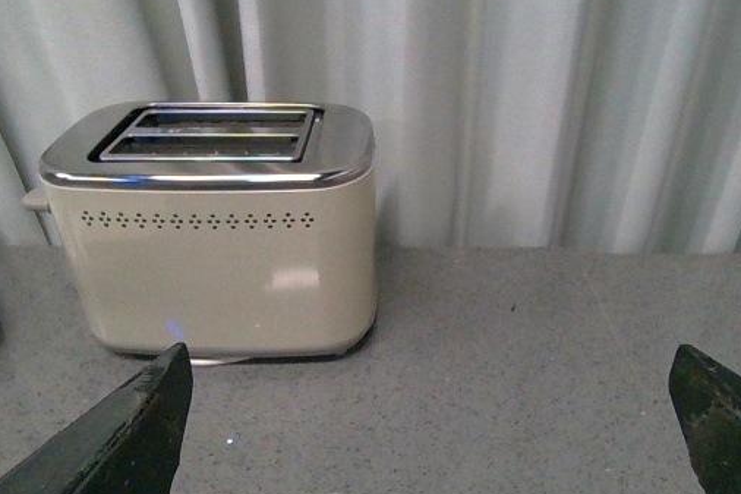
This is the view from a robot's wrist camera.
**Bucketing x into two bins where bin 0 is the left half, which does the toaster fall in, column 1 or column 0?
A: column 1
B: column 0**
B

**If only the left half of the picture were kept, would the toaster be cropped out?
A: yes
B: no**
B

